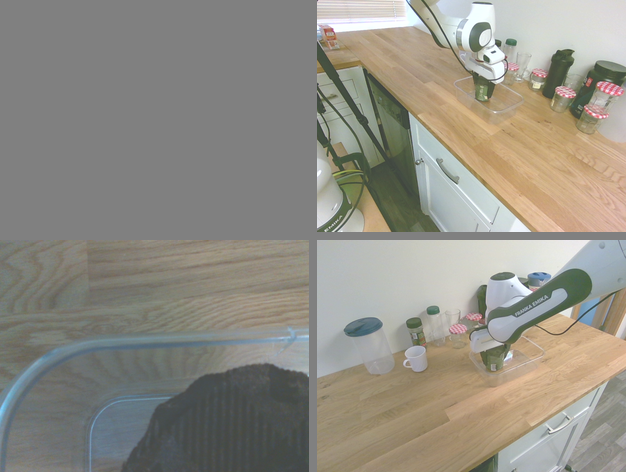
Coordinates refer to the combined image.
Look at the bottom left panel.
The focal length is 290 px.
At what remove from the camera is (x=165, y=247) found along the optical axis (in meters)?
0.18
